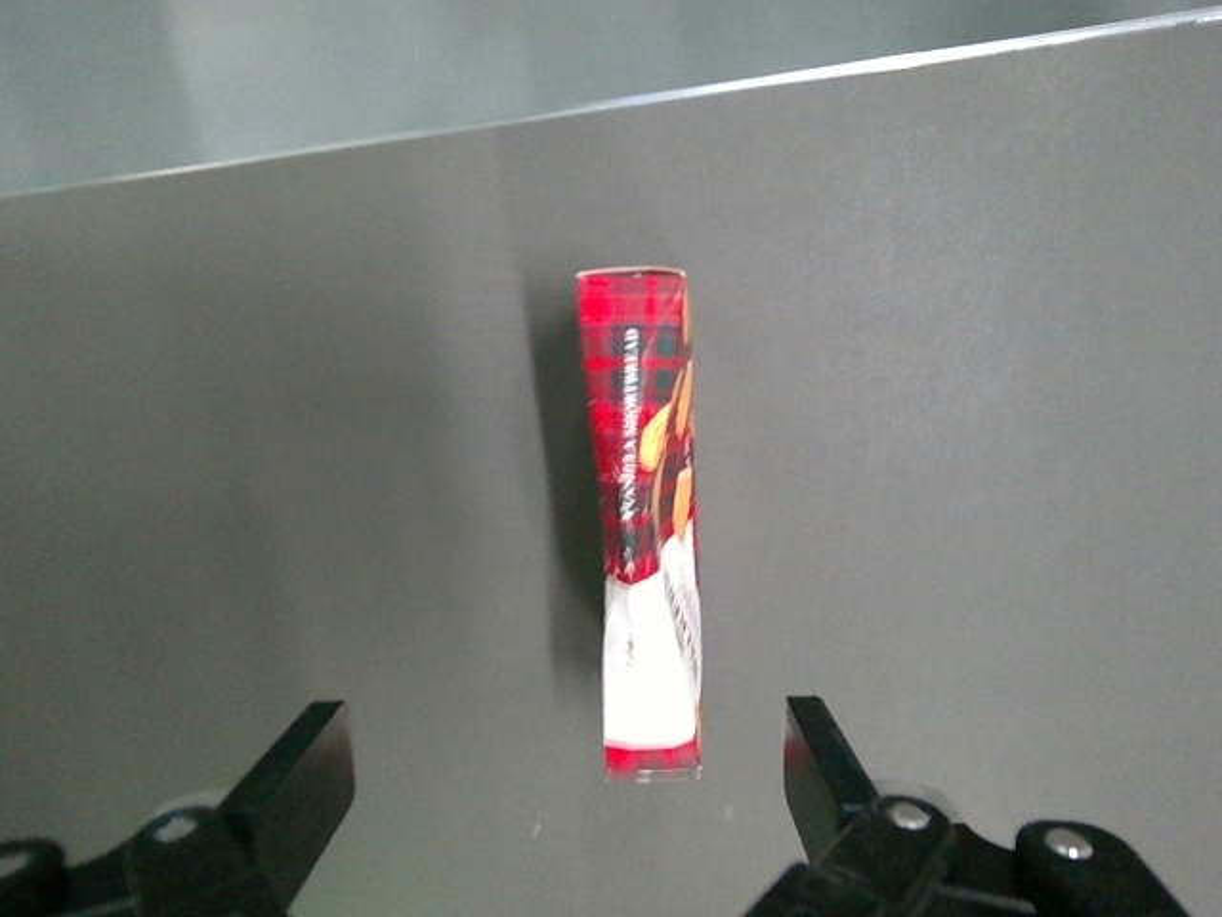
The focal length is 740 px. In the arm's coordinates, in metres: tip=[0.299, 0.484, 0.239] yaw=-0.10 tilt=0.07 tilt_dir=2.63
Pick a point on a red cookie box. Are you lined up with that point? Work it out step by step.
Red cookie box: at (650, 528)
Spot straight below the gripper: (603, 555)
Error right in the image: about 0.018 m
Error up in the image: about 0.010 m
Image right, in the arm's axes = (cos(yaw), sin(yaw)) = (cos(-0.10), sin(-0.10)) = (0.995, -0.100)
Image up, in the arm's axes = (-sin(yaw), cos(yaw)) = (0.100, 0.995)
Move = error right * image right + error up * image up = 0.018 * (0.995, -0.100) + 0.010 * (0.100, 0.995) = (0.019, 0.008) m
Goal = tip + move = (0.299, 0.484) + (0.019, 0.008) = (0.318, 0.492) m
Length of the move = sqrt(0.019^2 + 0.008^2) = 0.021 m
Lined up (within 0.02 m)? 0.021 >= 0.02, so no
